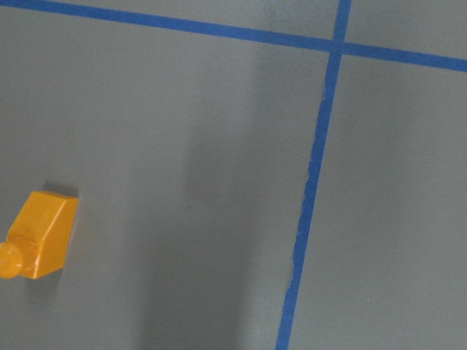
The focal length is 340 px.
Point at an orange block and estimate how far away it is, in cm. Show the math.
Position in the image: (33, 251)
Edges: (27, 276), (46, 192)
Size in pixels = √((46 − 27)² + (276 − 192)²) = 86 px
Real size ≈ 6.7 cm
Distance from the camera = focal length × real size ÷ size in pixels = 340 × 6.7 ÷ 86 = 26.5 cm
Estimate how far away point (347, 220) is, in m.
0.278
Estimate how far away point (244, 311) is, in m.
0.284
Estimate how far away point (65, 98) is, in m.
0.298
